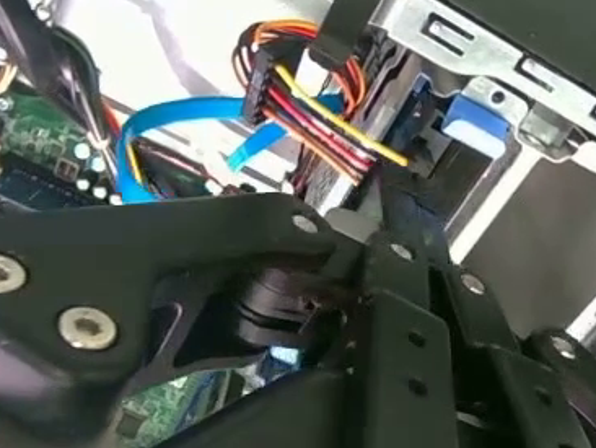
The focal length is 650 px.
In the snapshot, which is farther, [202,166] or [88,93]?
[202,166]

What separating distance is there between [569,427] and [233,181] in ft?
0.696

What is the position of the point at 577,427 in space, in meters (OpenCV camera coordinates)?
(0.039, 0.028, 0.086)

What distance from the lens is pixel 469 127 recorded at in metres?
0.160

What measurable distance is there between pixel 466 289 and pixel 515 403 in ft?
0.117

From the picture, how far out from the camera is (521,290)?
24.8 centimetres

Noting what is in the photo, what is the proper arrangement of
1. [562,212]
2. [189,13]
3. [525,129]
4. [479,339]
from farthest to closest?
[189,13]
[562,212]
[525,129]
[479,339]

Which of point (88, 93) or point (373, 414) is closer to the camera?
point (373, 414)

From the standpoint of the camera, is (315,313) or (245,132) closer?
(315,313)

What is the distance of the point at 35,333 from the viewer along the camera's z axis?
0.069 metres

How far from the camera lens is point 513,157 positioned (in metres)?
0.174

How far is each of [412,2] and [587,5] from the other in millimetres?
37

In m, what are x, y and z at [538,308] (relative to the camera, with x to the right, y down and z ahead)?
(0.084, 0.030, 0.219)

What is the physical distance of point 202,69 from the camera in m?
0.328

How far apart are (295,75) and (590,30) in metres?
0.074

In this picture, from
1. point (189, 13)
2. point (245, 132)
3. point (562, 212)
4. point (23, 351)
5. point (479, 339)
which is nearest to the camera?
point (23, 351)

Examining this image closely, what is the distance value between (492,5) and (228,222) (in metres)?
0.077

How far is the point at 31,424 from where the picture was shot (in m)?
0.069

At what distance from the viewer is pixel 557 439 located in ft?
0.268

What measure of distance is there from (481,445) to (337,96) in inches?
6.23

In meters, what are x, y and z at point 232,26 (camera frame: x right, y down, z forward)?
(-0.031, -0.095, 0.317)

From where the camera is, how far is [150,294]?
0.270 feet

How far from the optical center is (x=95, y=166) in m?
0.332
